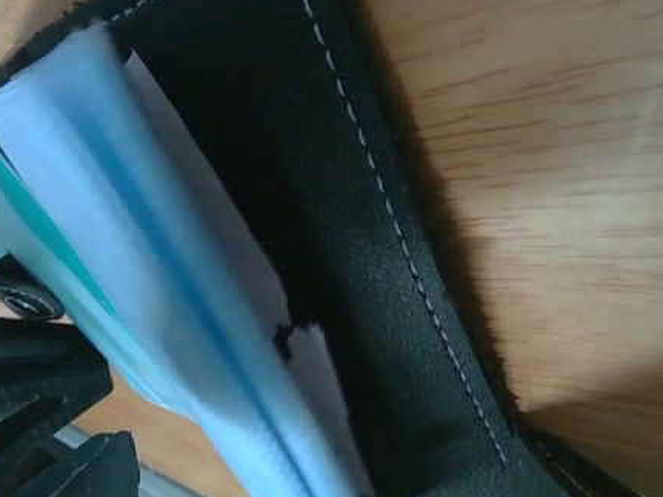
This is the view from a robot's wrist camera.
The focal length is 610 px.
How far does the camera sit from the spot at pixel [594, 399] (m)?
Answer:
About 0.081m.
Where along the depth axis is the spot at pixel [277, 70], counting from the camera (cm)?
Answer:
About 7.1cm.
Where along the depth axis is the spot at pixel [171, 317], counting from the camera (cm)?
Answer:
About 8.5cm.
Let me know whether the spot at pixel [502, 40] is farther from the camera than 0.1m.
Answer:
No.
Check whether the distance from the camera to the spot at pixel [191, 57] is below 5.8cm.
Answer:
No.
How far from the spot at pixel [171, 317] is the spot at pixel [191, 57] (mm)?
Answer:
About 36mm.
